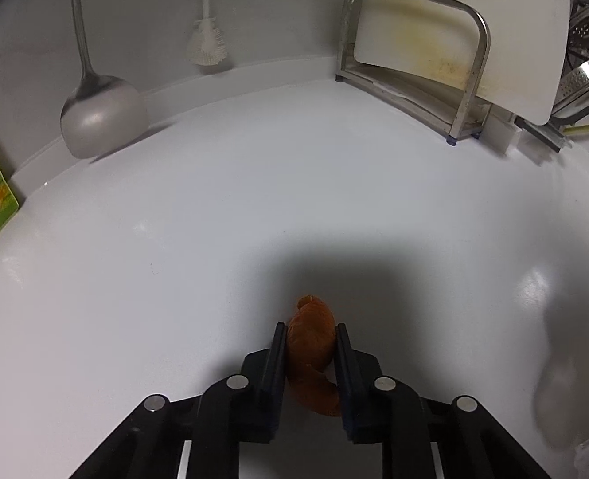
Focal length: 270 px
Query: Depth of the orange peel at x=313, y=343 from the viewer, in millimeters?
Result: Around 102 mm.
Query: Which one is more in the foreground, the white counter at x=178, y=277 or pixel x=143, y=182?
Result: The white counter at x=178, y=277 is the nearer one.
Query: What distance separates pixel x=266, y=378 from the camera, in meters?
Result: Depth: 0.079 m.
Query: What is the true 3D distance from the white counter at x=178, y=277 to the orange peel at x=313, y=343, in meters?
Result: The distance is about 0.091 m.
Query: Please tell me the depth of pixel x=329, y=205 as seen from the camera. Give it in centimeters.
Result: Maybe 18.7 cm.
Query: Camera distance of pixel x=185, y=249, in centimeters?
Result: Close to 16.1 cm.
